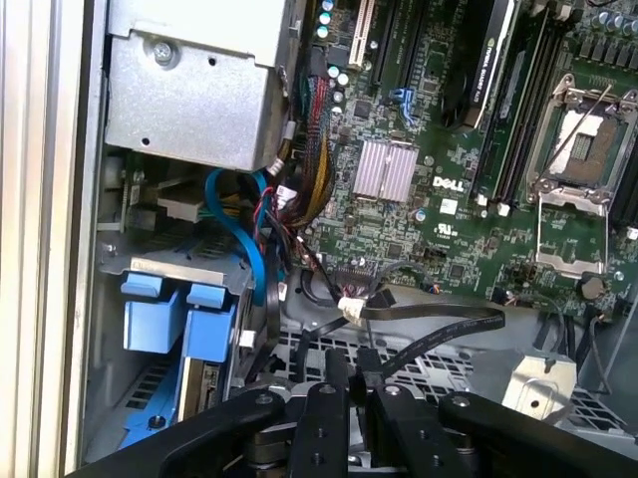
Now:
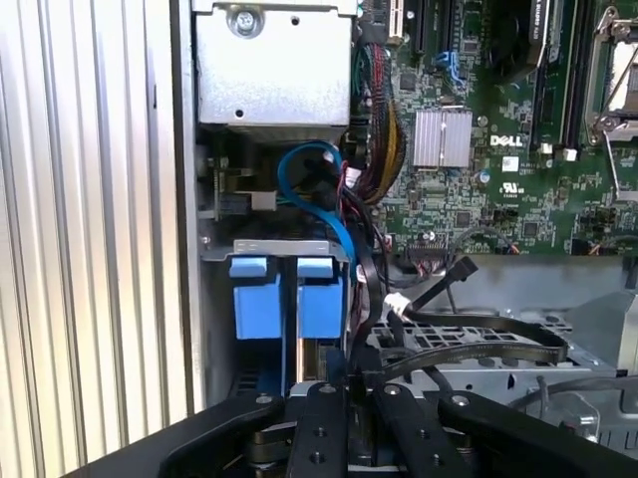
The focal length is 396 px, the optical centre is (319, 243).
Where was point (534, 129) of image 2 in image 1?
[476, 178]
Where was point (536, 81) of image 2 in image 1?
[487, 132]
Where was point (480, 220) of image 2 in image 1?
[411, 255]
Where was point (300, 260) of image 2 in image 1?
[194, 286]
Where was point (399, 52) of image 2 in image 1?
[359, 78]
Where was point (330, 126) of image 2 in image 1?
[235, 168]
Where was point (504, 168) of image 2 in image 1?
[442, 210]
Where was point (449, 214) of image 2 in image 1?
[381, 244]
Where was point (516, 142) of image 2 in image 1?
[458, 187]
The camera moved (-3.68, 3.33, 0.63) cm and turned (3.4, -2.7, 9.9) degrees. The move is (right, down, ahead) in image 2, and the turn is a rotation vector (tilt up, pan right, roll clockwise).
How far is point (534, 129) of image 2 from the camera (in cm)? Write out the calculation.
In image 1: (476, 178)
Lens distortion: small
With the camera's turn undone = (476, 178) rotated by (-3.4, 2.7, -9.9) degrees = (484, 173)
Parallax in x = 484 - 534 = -50 px
Pixels from centre = 484 - 319 = 165 px
Depth = (focal length * move right - pixels from centre * move ahead) / parallax = (396 * (-3.68) - 165 * 0.63) / (-50) = (-1457.28 - 103.95) / (-50) = -1561.23 / (-50) = 31.2 cm
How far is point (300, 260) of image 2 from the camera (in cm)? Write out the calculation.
In image 1: (194, 286)
Lens distortion: small
With the camera's turn undone = (194, 286) rotated by (-3.4, 2.7, -9.9) degrees = (224, 328)
Parallax in x = 224 - 300 = -76 px
Pixels from centre = 224 - 319 = -95 px
Depth = (focal length * move right - pixels from centre * move ahead) / parallax = (396 * (-3.68) - (-95) * 0.63) / (-76) = (-1457.28 - (-59.85)) / (-76) = -1397.43 / (-76) = 18.4 cm
